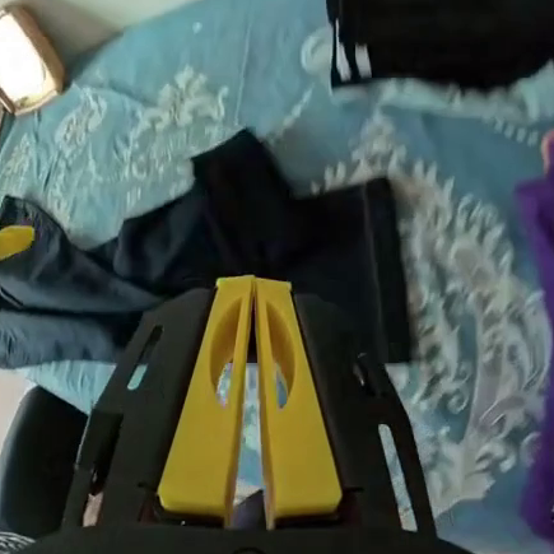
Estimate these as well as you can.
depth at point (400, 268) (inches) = 14.4
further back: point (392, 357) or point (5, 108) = point (5, 108)
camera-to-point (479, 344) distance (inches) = 12.4
